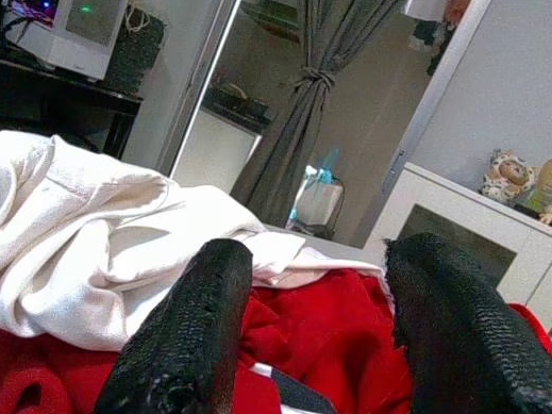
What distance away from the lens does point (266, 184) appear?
145.7 centimetres

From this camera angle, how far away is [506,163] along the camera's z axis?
3.997 feet

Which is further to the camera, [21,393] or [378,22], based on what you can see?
[378,22]

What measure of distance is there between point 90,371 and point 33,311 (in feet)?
0.12

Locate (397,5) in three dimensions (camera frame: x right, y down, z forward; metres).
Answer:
(0.372, -0.616, 1.313)

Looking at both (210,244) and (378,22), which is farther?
(378,22)

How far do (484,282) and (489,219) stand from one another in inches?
38.26

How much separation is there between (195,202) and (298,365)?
0.12 metres

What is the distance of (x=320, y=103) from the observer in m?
1.41

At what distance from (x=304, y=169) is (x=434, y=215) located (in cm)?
55.2

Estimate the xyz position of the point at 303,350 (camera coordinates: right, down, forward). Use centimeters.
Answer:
(1.6, 8.6, 25.6)

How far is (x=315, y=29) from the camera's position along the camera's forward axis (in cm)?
142.0

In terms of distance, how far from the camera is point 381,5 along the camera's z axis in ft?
4.34

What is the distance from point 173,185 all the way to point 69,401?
0.13m

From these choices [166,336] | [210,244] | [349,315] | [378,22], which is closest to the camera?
[166,336]

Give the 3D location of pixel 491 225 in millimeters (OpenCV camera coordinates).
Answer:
(480, 41, 940)

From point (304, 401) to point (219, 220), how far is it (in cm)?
11.8

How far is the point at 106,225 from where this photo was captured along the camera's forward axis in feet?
0.68

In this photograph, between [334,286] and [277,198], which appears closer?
[334,286]

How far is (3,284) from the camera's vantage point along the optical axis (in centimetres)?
17.6

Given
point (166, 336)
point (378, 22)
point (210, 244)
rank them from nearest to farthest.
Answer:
point (166, 336) → point (210, 244) → point (378, 22)

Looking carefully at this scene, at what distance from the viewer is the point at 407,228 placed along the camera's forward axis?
1.03 metres

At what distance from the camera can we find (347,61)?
1.38m
